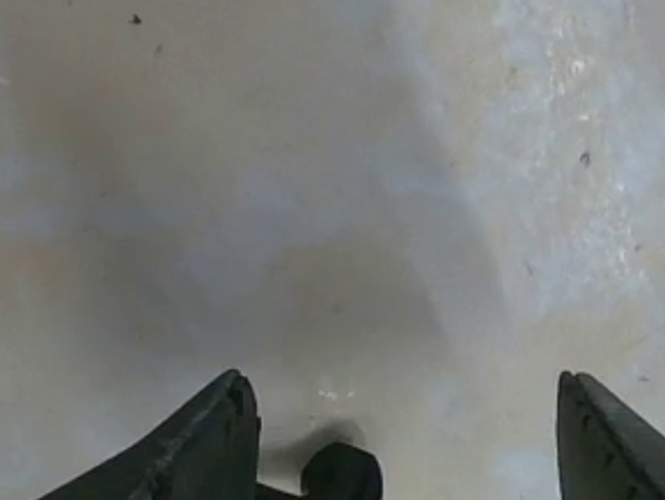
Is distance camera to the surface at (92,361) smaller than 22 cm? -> Yes
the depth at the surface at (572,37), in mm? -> 156
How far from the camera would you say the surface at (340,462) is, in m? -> 0.17
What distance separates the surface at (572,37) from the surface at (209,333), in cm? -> 8
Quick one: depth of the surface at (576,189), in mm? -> 165
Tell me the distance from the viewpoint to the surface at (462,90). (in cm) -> 15
